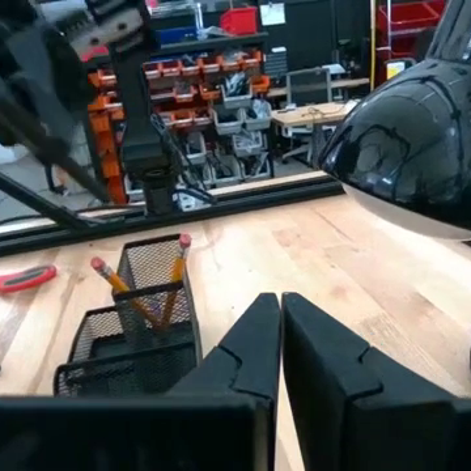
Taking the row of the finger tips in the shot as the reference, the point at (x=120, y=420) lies below it.
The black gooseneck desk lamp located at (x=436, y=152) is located 5.9 inches from the end effector's fingertips.
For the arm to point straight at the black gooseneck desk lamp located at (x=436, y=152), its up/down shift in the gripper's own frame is 0.8 inches up.
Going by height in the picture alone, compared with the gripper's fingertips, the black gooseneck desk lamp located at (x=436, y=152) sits higher.
